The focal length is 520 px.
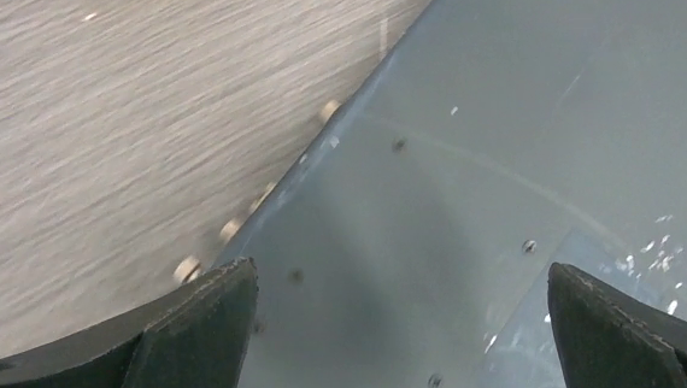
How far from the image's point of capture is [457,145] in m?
0.218

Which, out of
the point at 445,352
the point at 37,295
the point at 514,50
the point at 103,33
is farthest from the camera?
the point at 103,33

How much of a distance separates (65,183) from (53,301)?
54 millimetres

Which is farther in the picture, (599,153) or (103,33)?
(103,33)

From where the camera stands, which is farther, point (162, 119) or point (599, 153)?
point (162, 119)

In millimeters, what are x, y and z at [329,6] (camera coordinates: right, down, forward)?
(-6, -96, 274)

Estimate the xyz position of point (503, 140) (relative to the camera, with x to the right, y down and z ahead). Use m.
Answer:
(0.069, -0.023, 0.218)

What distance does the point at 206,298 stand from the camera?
0.116 m

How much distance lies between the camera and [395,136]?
0.715 ft

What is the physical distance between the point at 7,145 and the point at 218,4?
4.64 inches

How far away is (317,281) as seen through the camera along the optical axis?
0.682 feet

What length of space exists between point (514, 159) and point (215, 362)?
0.491ft

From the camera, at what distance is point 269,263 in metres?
0.209

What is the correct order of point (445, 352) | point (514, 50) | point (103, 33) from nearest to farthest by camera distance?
point (445, 352)
point (514, 50)
point (103, 33)

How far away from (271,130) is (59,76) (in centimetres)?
10.2

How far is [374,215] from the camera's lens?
0.212m

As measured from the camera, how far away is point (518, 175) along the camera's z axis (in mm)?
216

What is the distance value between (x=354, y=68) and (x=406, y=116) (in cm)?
6.2

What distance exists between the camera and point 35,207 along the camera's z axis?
256 millimetres

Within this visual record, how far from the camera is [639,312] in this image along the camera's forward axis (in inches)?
3.68

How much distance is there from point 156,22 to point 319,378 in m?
0.189

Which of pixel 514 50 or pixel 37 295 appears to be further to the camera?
pixel 37 295

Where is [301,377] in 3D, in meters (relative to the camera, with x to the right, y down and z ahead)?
(-0.015, 0.071, 0.202)
